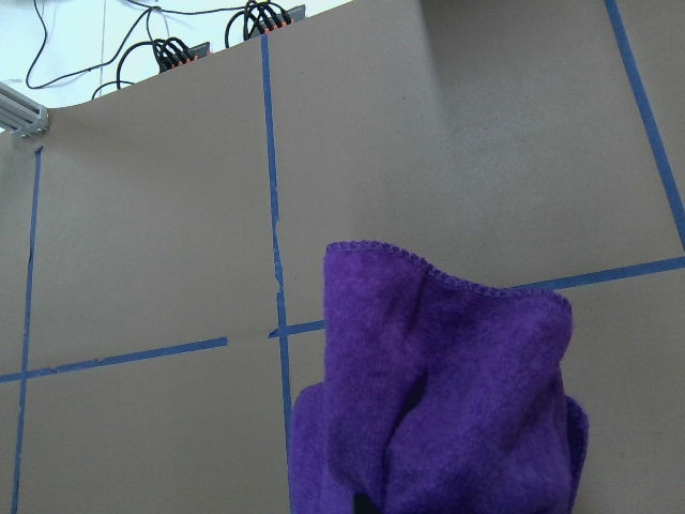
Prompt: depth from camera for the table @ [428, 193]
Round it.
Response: 53 cm

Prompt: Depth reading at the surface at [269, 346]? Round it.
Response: 56 cm

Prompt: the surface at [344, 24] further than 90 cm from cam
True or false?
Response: False

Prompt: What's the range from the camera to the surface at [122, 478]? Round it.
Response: 58 cm

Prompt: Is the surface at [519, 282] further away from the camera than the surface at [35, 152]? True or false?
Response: False

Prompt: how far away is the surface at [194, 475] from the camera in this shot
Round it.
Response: 55 cm

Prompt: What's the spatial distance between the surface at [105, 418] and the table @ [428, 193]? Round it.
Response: 48 cm

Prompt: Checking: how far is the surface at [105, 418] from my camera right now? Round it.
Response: 61 cm

